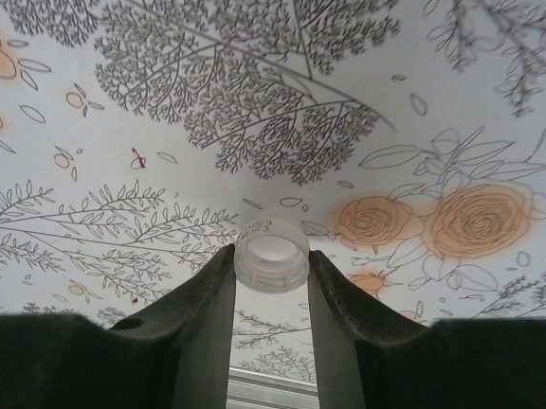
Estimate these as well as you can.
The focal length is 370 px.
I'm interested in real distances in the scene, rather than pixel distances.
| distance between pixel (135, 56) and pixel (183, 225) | 7.0 cm |
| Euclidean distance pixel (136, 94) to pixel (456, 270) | 14.7 cm |
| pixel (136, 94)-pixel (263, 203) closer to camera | Pixel (136, 94) |
